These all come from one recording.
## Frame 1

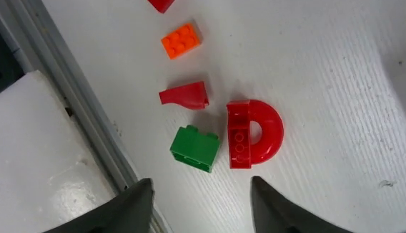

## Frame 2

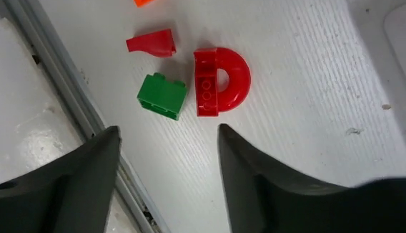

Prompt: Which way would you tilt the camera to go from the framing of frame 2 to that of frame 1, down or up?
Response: up

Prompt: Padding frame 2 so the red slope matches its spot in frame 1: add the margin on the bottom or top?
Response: top

